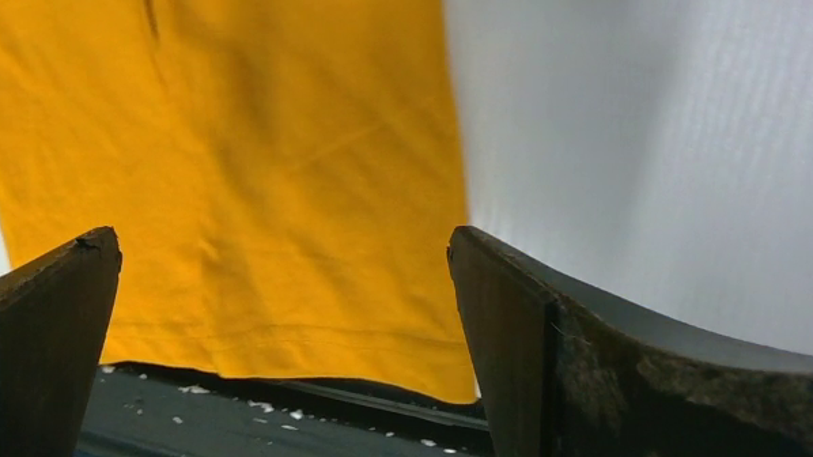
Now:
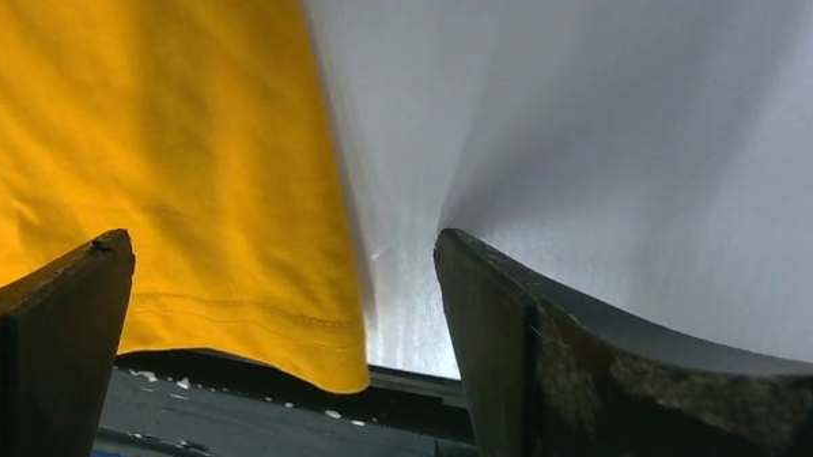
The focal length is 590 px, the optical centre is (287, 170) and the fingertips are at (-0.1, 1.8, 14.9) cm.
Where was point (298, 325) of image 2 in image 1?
[428, 348]
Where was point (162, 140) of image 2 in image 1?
[335, 201]
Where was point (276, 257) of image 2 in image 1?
[414, 294]
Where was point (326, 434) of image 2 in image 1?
out of view
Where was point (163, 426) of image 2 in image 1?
out of view
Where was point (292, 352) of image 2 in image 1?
[419, 371]
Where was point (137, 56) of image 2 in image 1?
[331, 139]
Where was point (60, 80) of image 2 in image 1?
[268, 153]
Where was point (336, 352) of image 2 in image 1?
[459, 368]
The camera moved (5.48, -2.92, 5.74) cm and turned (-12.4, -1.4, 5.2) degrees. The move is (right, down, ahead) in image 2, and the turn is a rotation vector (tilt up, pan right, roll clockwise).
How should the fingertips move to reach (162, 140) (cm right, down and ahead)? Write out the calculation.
In image 1: (335, 201)
Lens distortion: small
With the camera's turn undone = (335, 201) rotated by (12.4, 1.4, -5.2) degrees = (347, 67)
Disparity in x = 347 - 162 = 185 px
Pixels from centre = 347 - 287 = 60 px
Depth = (focal length × move right - pixels from centre × move ahead) / disparity = (590 × 5.48 - 60 × 5.74) / 185 = (3233.2 - 344.4) / 185 = 2888.8 / 185 = 15.6 cm
Right of the camera = (x - centre x) × depth / focal length = (162 - 287) × 15.6 / 590 = -3.3 cm
Down from the camera = (y - centre y) × depth / focal length = (140 - 170) × 15.6 / 590 = -0.8 cm
Offset = (right, down, depth) - fingertips = (-3.3, -0.8, 15.6) - (-0.1, 1.8, 14.9) = (-3.2, -2.6, 0.7) cm
If I closed now, would that point be between the fingertips? no
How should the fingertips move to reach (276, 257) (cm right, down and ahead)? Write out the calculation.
In image 1: (414, 294)
Lens distortion: small
With the camera's turn undone = (414, 294) rotated by (12.4, 1.4, -5.2) degrees = (431, 153)
Disparity in x = 431 - 276 = 155 px
Pixels from centre = 431 - 287 = 144 px
Depth = (focal length × move right - pixels from centre × move ahead) / disparity = (590 × 5.48 - 144 × 5.74) / 155 = (3233.2 - 826.56) / 155 = 2406.64 / 155 = 15.5 cm
Right of the camera = (x - centre x) × depth / focal length = (276 - 287) × 15.5 / 590 = -0.3 cm
Down from the camera = (y - centre y) × depth / focal length = (257 - 170) × 15.5 / 590 = 2.3 cm
Offset = (right, down, depth) - fingertips = (-0.3, 2.3, 15.5) - (-0.1, 1.8, 14.9) = (-0.2, 0.5, 0.6) cm
If I closed now, would that point be between the fingertips? yes
